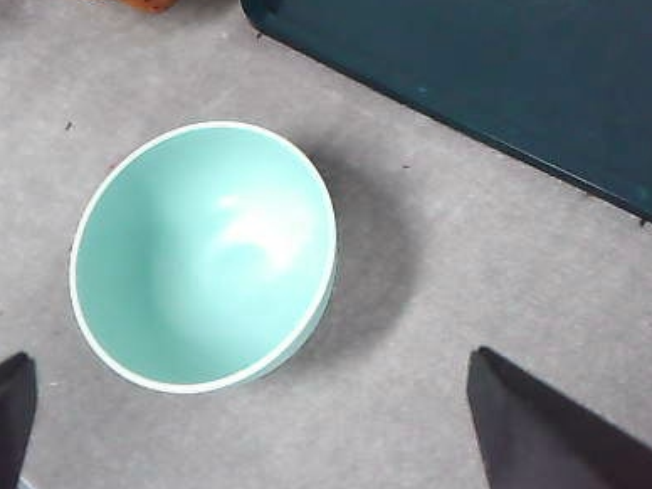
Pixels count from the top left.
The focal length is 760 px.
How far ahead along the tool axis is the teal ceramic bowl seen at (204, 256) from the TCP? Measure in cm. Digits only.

23.7

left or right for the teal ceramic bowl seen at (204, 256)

left

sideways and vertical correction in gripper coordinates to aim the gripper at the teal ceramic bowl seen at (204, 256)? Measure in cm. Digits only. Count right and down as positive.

-2.4, 9.4

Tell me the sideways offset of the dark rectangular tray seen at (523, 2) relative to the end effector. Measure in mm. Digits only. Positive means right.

135

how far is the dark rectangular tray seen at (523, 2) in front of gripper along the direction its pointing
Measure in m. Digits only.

0.283

